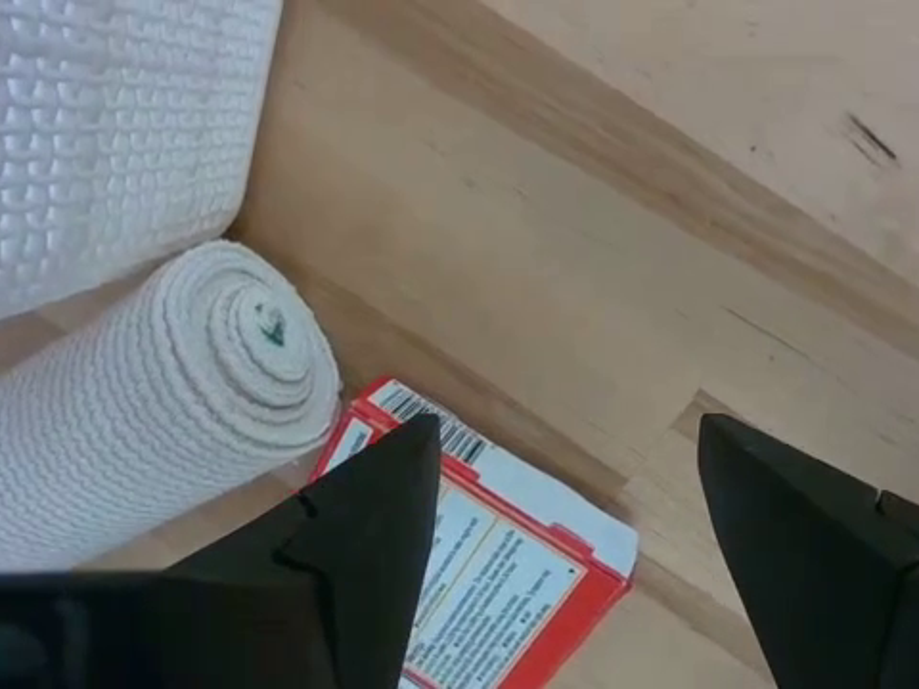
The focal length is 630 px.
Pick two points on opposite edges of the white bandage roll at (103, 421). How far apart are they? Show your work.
Physical span ≈ 4.7 cm
Endpoints: (62, 339), (156, 525)
Span in pixels = √((156 - 62)² + (525 - 339)²) = 208 px
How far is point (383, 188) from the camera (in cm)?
15.0
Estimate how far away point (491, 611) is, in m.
0.15
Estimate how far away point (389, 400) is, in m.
0.15
